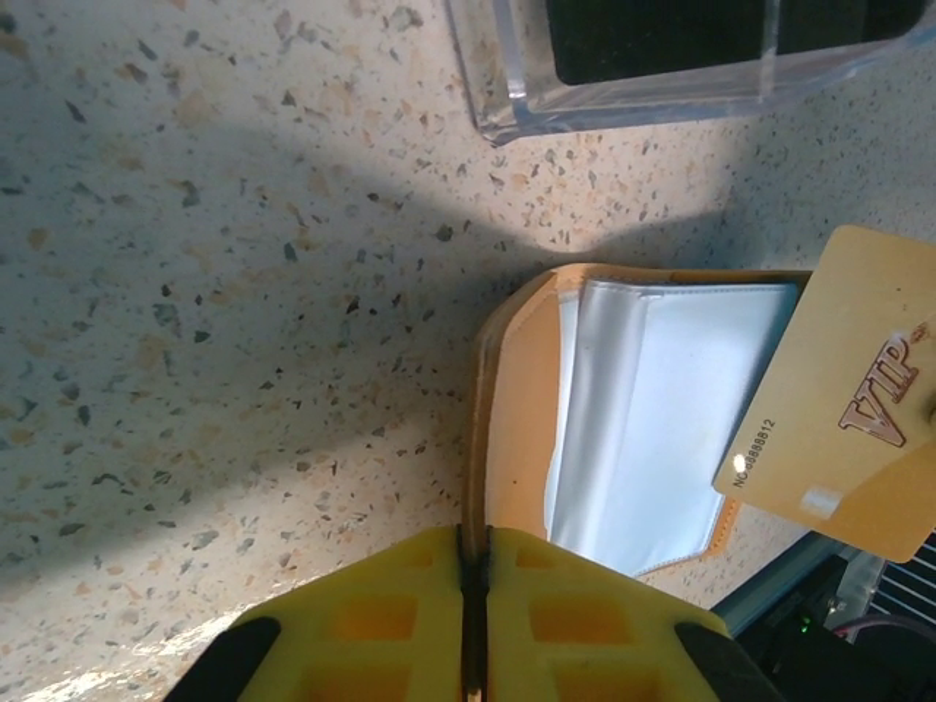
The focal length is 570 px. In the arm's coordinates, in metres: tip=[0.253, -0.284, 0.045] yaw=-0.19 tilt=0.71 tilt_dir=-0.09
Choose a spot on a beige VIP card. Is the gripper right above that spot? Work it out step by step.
Beige VIP card: pixel (834, 449)
Spot straight below the gripper: (369, 466)
Offset right in the picture: about 0.114 m
Offset up in the picture: about -0.019 m (measured parallel to the ground, though from here the point appears above the landing spot)
Picture right, in the arm's axes = (cos(yaw), sin(yaw)) = (cos(-0.19), sin(-0.19)) = (0.982, -0.189)
Picture up, in the arm's axes = (-sin(yaw), cos(yaw)) = (0.189, 0.982)
Move = offset right * picture right + offset up * picture up = 0.114 * (0.982, -0.189) + (-0.019) * (0.189, 0.982) = (0.108, -0.040) m
Target = tip + move = (0.253, -0.284) + (0.108, -0.040) = (0.361, -0.324) m
Distance to move = sqrt(0.108^2 + (-0.040)^2) = 0.115 m
Lined up (within 0.02 m)? 0.115 >= 0.02, so no
